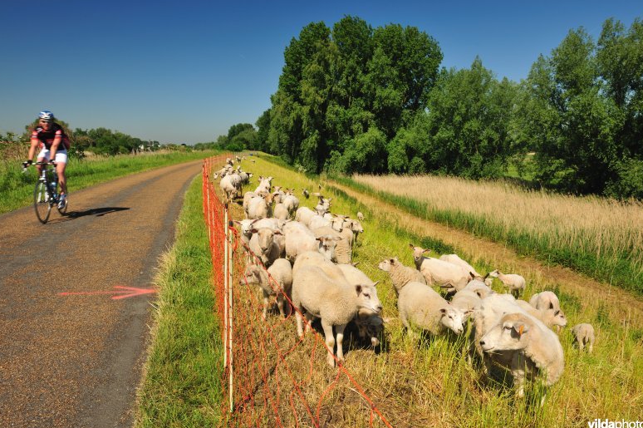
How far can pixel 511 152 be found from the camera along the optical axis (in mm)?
32838

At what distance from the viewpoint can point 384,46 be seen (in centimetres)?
3973

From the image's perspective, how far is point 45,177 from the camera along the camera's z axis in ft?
31.3

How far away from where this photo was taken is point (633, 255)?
1154 cm

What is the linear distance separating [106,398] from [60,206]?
8840mm

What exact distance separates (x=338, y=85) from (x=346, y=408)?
39496 mm

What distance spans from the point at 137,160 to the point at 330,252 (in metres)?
29.4

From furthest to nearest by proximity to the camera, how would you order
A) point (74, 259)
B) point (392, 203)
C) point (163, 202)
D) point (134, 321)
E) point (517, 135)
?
point (517, 135)
point (392, 203)
point (163, 202)
point (74, 259)
point (134, 321)

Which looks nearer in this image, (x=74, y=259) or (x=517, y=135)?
(x=74, y=259)

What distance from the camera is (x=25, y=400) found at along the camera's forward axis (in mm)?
3397

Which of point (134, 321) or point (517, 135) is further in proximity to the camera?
point (517, 135)

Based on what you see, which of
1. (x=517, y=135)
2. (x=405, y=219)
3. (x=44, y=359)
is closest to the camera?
(x=44, y=359)

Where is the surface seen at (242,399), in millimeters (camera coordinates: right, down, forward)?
(-920, 2149, 3877)

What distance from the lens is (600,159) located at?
23.1 metres

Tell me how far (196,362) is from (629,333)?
28.1 feet

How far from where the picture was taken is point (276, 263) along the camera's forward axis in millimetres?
6261

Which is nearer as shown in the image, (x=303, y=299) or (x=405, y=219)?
(x=303, y=299)

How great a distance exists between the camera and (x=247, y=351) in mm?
4777

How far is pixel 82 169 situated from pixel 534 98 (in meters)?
31.4

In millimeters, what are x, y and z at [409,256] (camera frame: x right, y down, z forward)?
(2643, 1276, 10118)

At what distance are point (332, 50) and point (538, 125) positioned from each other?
23315 millimetres

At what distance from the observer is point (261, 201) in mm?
10636

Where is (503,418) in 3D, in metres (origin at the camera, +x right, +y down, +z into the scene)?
(2.05, 2.30, 3.78)
